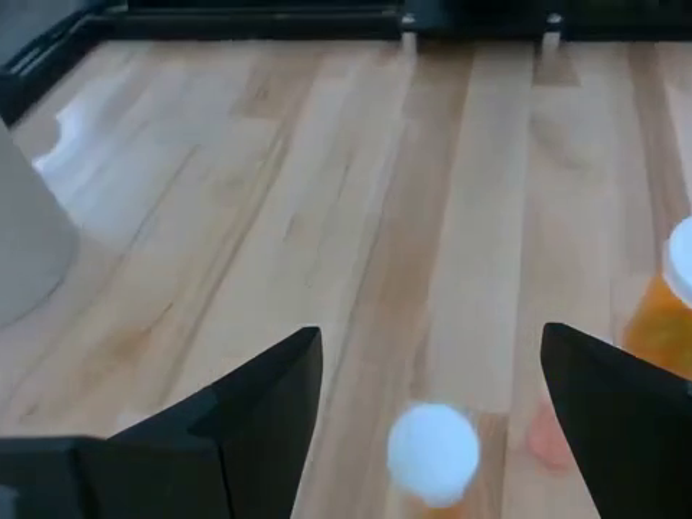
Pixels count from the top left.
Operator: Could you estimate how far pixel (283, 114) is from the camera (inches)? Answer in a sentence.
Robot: Seen from the camera, pixel (283, 114) lies at a depth of 14.0 in.
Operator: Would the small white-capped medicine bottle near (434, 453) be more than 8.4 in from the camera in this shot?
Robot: No
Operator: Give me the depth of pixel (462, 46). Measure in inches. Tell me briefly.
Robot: Pixel (462, 46) sits 14.8 in from the camera.
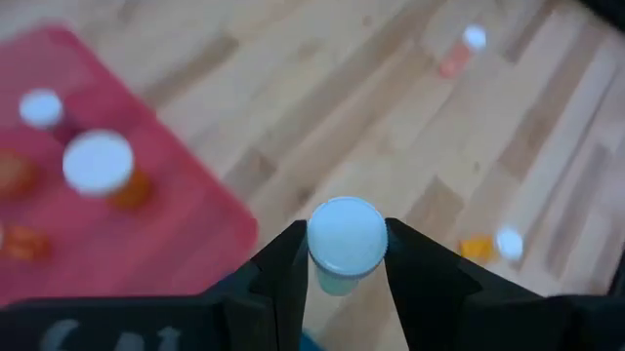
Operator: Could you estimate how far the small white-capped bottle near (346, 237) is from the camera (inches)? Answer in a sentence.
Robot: Seen from the camera, the small white-capped bottle near (346, 237) lies at a depth of 3.6 in.
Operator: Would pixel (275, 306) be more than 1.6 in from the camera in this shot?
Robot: Yes
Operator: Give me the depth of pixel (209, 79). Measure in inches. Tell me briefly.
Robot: Pixel (209, 79) sits 13.3 in from the camera.
